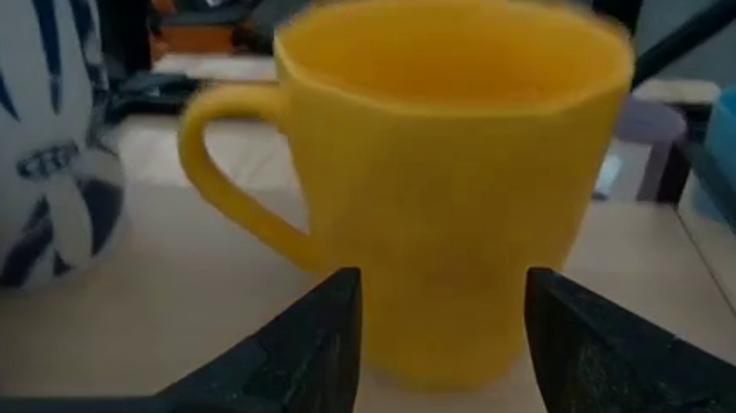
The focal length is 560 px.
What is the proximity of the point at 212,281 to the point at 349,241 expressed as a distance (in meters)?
0.09

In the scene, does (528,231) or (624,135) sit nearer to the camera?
(528,231)

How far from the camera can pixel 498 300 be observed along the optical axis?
0.14m

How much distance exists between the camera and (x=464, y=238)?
0.13 metres

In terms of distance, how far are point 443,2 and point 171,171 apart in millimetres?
434

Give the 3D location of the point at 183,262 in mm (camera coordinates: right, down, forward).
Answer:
(-71, 22, 220)

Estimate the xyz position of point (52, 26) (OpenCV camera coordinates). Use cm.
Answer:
(-9.3, -5.3, 16.9)

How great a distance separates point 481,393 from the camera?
16.7cm

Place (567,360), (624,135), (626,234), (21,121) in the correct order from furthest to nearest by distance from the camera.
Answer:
(624,135)
(626,234)
(21,121)
(567,360)

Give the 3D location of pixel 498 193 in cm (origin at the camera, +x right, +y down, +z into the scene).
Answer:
(2.8, -0.3, 11.6)

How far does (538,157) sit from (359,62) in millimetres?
79

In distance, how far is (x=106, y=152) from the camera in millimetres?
207

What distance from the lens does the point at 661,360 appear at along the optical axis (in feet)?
0.22

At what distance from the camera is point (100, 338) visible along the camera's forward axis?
0.19 m

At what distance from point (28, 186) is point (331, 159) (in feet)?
0.38

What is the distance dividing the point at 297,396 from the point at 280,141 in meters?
0.54

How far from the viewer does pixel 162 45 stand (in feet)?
8.13

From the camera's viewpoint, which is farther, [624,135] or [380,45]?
[624,135]

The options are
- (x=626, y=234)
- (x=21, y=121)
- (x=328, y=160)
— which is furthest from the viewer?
(x=626, y=234)

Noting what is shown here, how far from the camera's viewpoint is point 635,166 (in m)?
0.39

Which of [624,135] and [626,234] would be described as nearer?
[626,234]

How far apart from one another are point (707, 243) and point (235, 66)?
0.67m

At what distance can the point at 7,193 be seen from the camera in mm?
180
